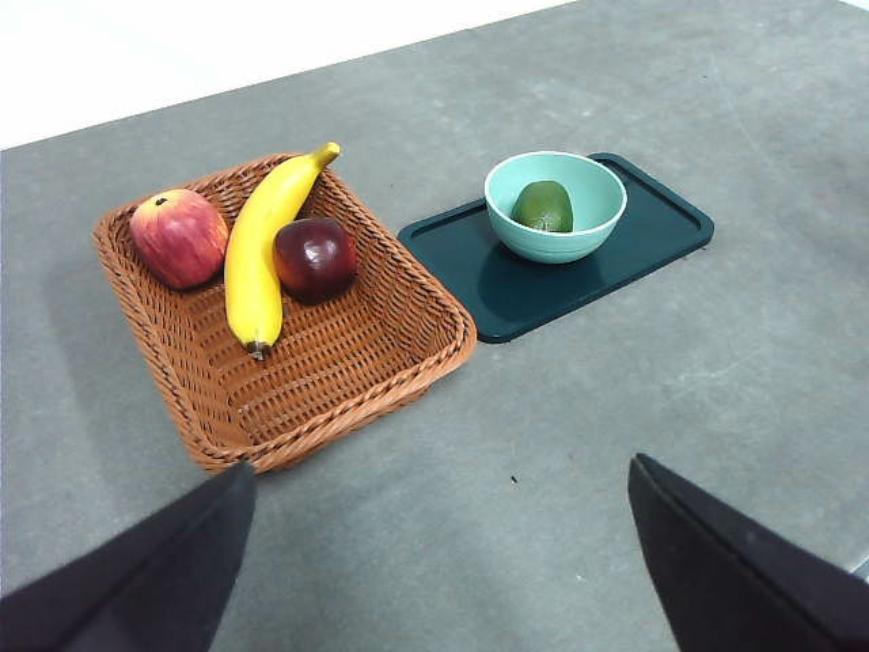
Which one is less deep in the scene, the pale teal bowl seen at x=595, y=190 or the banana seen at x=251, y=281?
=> Looks like the banana.
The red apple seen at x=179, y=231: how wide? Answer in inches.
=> About 2.7 in, judging by the image.
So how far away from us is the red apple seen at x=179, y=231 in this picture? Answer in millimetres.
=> Roughly 472 mm from the viewpoint.
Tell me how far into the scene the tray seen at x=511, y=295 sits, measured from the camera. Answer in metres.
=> 0.524 m.
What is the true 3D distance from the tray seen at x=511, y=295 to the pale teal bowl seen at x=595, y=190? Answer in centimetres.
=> That's roughly 12.8 cm.
